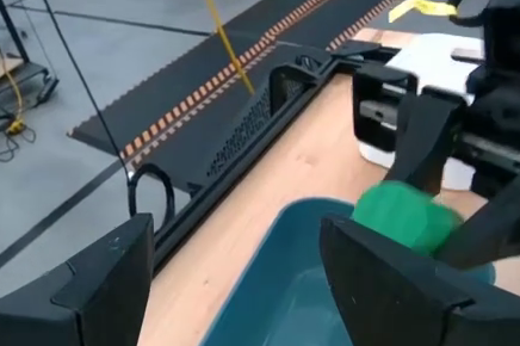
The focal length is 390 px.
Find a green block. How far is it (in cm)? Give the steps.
Pixel: (398, 211)
Opposite edges: (364, 194), (447, 236)
Size in the image = sqrt((447 - 364)^2 + (236 - 194)^2) = 93 px
Real size: about 3.6 cm
Depth = focal length * real size / size in the image = 390 * 3.6 / 93 = 15.1 cm
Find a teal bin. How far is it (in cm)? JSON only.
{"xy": [277, 339], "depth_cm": 30.2}
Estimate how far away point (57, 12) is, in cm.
383.1
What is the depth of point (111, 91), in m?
2.418
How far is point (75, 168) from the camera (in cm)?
192.1
